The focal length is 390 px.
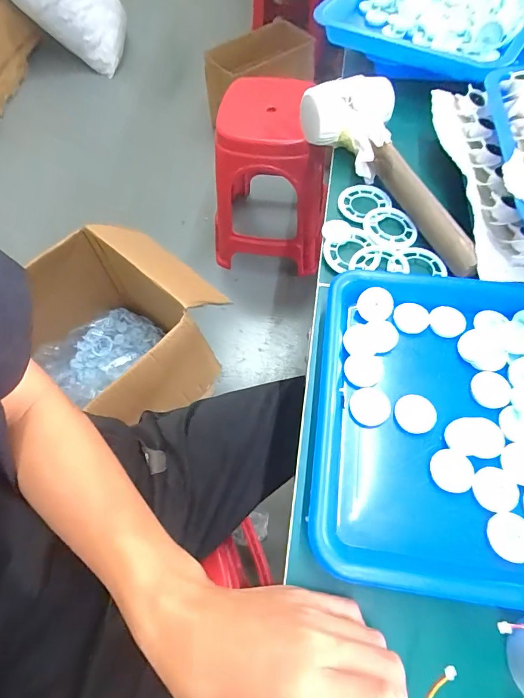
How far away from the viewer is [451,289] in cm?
35.9

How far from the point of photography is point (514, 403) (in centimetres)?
31.8

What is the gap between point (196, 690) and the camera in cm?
21.1

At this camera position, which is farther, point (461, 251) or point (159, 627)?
point (461, 251)

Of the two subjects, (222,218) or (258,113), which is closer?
(258,113)

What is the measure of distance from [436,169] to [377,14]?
24.5 cm

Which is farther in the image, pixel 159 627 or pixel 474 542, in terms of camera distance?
pixel 474 542

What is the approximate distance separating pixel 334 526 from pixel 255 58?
1.583 meters

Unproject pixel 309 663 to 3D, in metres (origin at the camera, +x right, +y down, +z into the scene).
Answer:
(0.025, 0.165, 0.205)

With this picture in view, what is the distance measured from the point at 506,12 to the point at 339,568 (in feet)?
2.356

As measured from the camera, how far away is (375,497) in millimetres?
301

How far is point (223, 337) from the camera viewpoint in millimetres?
1213

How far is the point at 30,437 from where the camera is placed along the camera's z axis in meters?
0.316

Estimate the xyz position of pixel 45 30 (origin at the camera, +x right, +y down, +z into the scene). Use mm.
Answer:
(-1040, -1533, 1884)

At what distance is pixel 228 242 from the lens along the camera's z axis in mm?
1263

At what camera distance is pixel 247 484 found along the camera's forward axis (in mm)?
541

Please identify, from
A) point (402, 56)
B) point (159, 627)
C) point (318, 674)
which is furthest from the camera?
point (402, 56)

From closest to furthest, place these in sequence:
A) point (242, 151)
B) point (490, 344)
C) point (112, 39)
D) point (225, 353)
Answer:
1. point (490, 344)
2. point (242, 151)
3. point (225, 353)
4. point (112, 39)

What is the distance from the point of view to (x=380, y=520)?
29.2 cm

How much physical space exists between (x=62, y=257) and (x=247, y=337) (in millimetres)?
546

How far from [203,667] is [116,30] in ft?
7.587

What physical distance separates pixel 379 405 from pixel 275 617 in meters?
0.172

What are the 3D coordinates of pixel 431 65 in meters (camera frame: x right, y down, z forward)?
(0.223, -0.374, 0.515)
